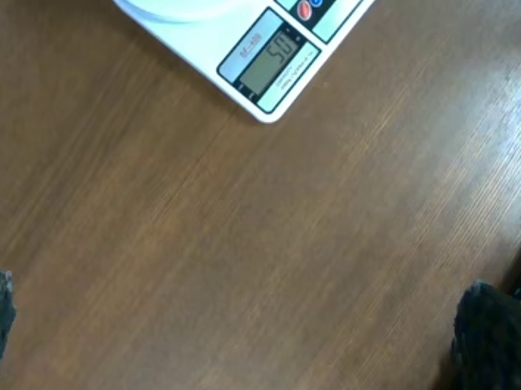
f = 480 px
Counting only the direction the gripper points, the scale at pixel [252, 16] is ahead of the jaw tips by 30.9cm.
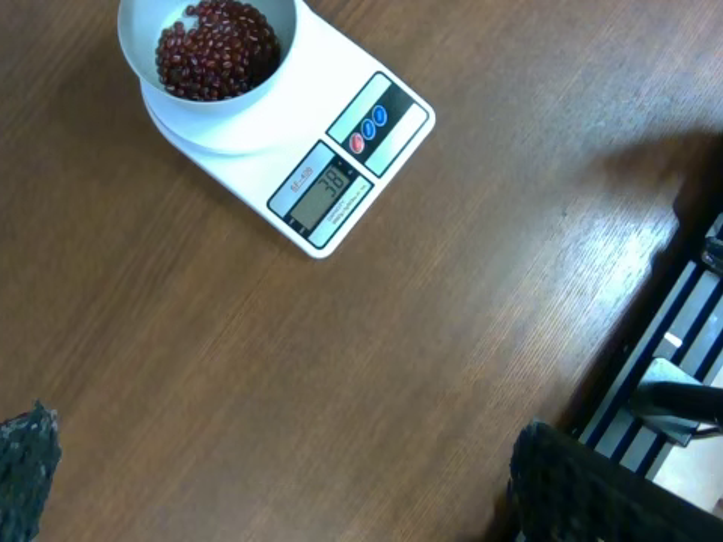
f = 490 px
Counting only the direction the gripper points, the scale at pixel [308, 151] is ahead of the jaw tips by 30.9cm.
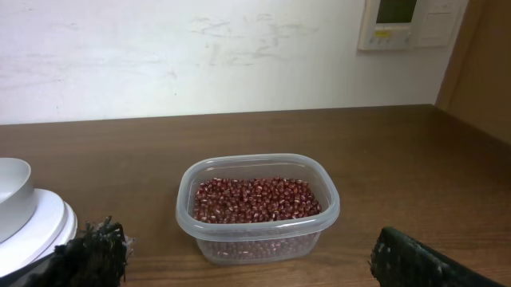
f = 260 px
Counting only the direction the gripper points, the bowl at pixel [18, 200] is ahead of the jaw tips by 13.2cm.
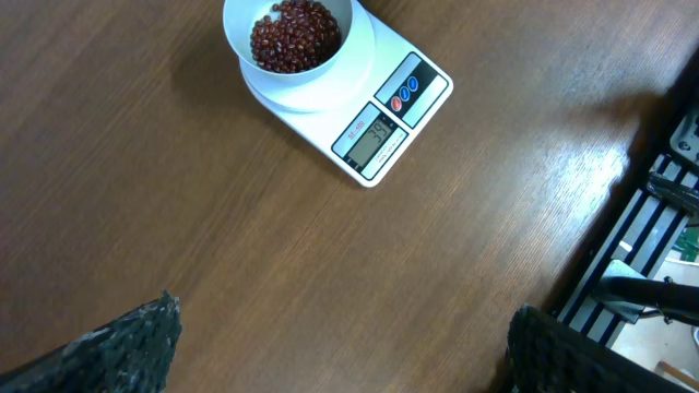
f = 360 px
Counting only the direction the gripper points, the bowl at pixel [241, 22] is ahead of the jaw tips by 31.5cm.
